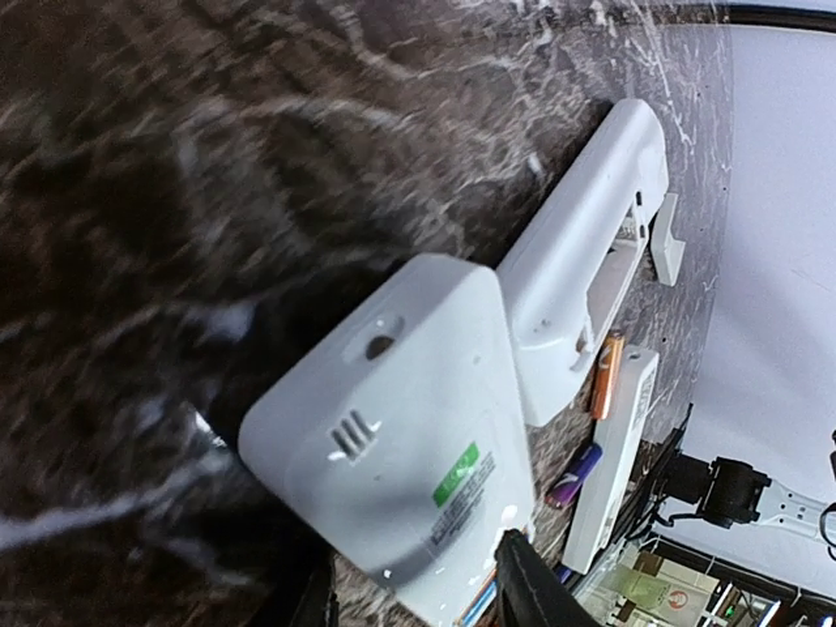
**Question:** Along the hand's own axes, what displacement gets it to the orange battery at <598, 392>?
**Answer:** 3.4 inches right, 1.0 inches down, 4.0 inches forward

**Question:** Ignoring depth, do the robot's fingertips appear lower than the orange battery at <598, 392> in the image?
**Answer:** yes

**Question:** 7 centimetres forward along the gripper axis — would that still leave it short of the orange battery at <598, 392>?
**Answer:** yes

